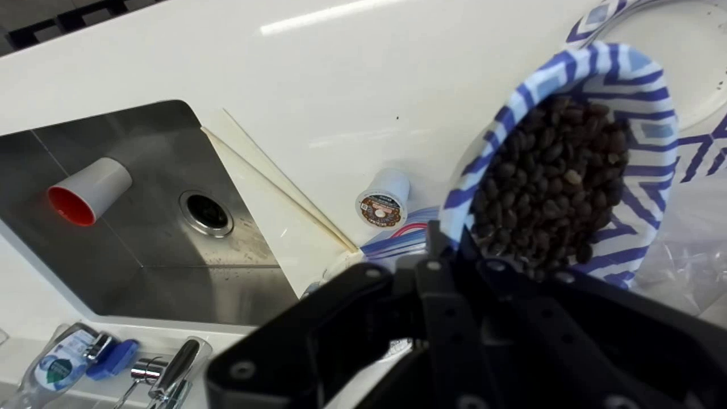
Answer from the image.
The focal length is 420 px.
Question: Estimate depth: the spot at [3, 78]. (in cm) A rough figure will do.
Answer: ~49 cm

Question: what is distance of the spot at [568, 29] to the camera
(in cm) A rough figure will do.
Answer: ~30 cm

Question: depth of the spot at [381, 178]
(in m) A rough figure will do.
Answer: ~0.40 m

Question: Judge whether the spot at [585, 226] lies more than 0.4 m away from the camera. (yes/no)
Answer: No

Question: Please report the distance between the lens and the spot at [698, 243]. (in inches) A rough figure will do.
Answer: ~13 in

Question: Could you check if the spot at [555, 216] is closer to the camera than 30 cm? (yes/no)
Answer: Yes

